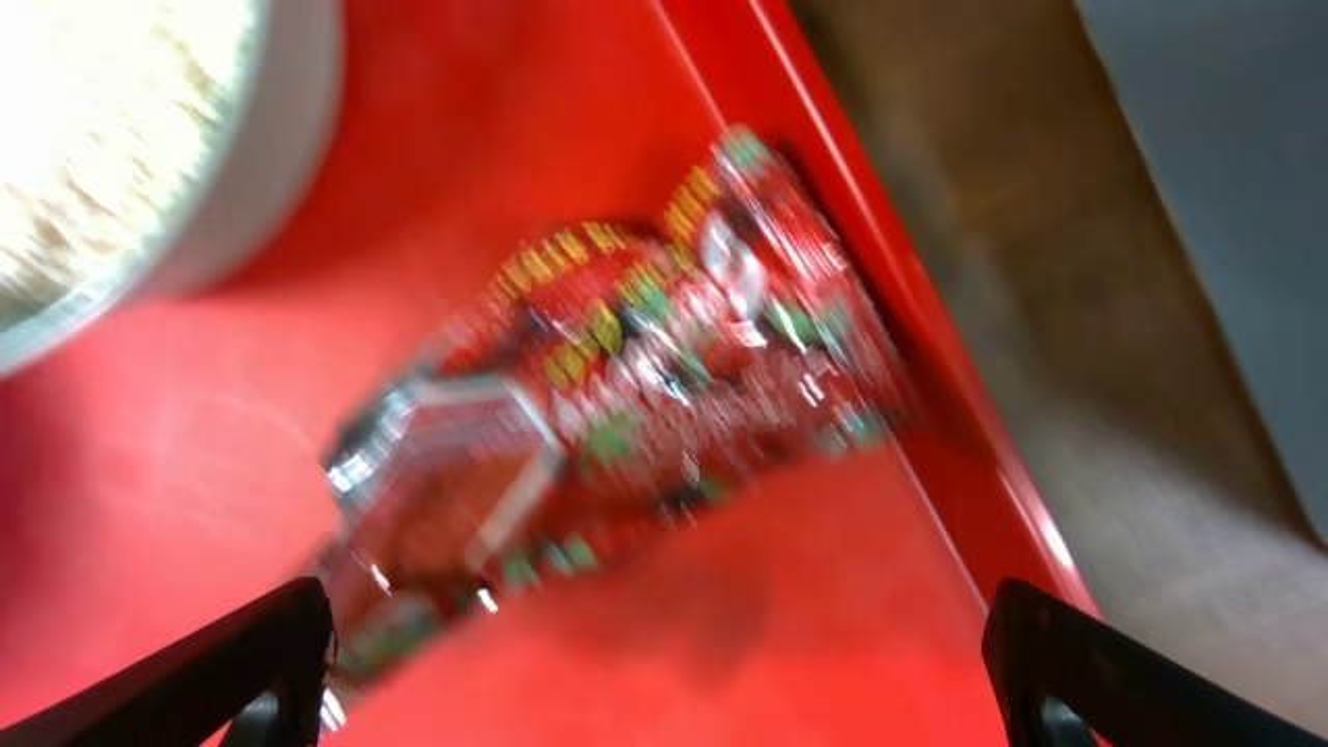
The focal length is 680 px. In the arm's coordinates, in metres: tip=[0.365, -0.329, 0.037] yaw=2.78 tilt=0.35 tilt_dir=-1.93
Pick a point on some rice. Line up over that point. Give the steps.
Rice: at (117, 65)
Spot straight below the gripper: (661, 535)
Offset right in the picture ≈ -0.090 m
Offset up in the picture ≈ 0.082 m
Picture right, in the arm's axes = (cos(yaw), sin(yaw)) = (cos(2.78), sin(2.78)) = (-0.935, 0.354)
Picture up, in the arm's axes = (-sin(yaw), cos(yaw)) = (-0.354, -0.935)
Move = offset right * picture right + offset up * picture up = -0.090 * (-0.935, 0.354) + 0.082 * (-0.354, -0.935) = (0.055, -0.109) m
Target = tip + move = (0.365, -0.329) + (0.055, -0.109) = (0.420, -0.438) m
Distance to move = sqrt(0.055^2 + (-0.109)^2) = 0.122 m
Lined up before the move (within 0.02 m)? 0.122 >= 0.02, so no
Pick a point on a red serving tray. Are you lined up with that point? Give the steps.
Red serving tray: at (785, 631)
Spot straight below the gripper: (661, 535)
Offset right in the picture ≈ 0.025 m
Offset up in the picture ≈ -0.024 m
Picture right, in the arm's axes = (cos(yaw), sin(yaw)) = (cos(2.78), sin(2.78)) = (-0.935, 0.354)
Picture up, in the arm's axes = (-sin(yaw), cos(yaw)) = (-0.354, -0.935)
Move = offset right * picture right + offset up * picture up = 0.025 * (-0.935, 0.354) + (-0.024) * (-0.354, -0.935) = (-0.015, 0.031) m
Target = tip + move = (0.365, -0.329) + (-0.015, 0.031) = (0.350, -0.298) m
Distance to move = sqrt((-0.015)^2 + 0.031^2) = 0.034 m
Lined up (within 0.02 m)? 0.034 >= 0.02, so no
